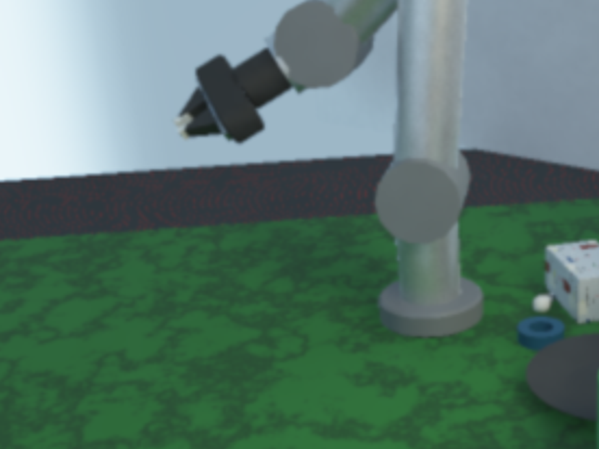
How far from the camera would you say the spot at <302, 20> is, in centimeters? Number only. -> 116.7
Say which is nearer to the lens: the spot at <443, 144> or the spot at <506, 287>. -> spot at <443, 144>
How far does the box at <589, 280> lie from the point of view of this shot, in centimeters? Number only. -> 115.0
